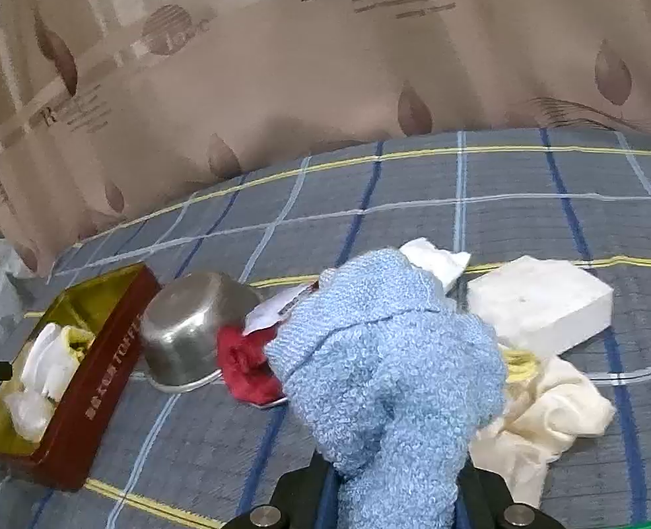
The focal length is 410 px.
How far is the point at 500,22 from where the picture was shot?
15.38 inches

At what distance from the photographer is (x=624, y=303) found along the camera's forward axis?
0.22 metres

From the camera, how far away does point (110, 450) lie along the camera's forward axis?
0.27 m

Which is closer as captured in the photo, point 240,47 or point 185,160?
point 240,47

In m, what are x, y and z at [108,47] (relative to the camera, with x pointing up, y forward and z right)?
(0.343, 0.496, -0.341)

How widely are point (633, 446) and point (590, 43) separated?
1.517ft

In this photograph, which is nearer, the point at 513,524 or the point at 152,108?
the point at 513,524

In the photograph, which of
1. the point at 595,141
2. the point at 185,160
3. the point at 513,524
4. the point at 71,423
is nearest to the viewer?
the point at 513,524

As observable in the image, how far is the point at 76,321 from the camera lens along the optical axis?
1.532 ft

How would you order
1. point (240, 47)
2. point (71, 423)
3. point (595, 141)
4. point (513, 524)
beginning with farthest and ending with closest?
point (240, 47)
point (595, 141)
point (71, 423)
point (513, 524)

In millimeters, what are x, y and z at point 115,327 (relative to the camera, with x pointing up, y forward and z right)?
(-50, 341, -197)

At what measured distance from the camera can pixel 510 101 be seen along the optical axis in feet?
1.47

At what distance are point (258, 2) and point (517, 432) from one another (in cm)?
54.5

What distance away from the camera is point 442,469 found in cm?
8.2

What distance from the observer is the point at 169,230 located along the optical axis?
22.96 inches

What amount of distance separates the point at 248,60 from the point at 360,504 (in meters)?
0.55

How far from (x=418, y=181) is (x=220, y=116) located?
30.9 cm

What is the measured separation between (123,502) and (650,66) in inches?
27.49

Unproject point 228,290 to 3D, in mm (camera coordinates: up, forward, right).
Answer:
(-19, 327, -80)

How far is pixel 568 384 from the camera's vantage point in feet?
0.54

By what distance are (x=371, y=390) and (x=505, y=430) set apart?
4.30 inches

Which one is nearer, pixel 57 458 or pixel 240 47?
pixel 57 458

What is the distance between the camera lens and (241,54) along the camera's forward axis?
1.631ft
